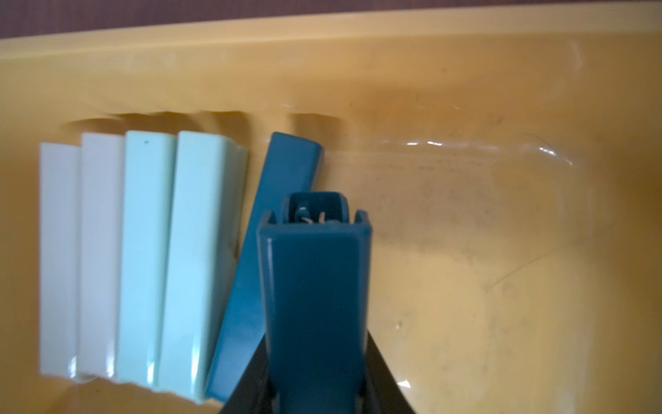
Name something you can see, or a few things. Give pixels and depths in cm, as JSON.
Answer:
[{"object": "teal bar", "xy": [315, 304], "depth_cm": 6.3}]

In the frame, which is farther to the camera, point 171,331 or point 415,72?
point 171,331

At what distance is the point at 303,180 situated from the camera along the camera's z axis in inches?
4.46

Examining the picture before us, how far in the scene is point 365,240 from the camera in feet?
0.198

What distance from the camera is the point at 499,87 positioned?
9.3cm

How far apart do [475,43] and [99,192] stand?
18.8cm

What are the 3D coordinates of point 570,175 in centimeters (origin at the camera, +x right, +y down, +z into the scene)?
(13.3, -1.4, 12.4)

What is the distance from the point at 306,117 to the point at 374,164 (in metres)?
0.048

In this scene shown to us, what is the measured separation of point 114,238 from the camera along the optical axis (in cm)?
12.8

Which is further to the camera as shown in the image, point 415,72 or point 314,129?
point 314,129

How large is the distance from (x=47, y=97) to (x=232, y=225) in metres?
0.109

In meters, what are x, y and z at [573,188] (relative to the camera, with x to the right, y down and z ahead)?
(0.135, -0.008, 0.124)

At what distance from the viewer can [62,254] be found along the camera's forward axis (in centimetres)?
13.2

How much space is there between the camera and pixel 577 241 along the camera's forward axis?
126 millimetres

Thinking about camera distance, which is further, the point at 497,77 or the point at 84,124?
the point at 84,124

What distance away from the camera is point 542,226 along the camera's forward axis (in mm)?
131

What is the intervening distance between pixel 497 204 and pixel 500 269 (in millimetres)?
36

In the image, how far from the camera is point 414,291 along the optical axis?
0.141 m
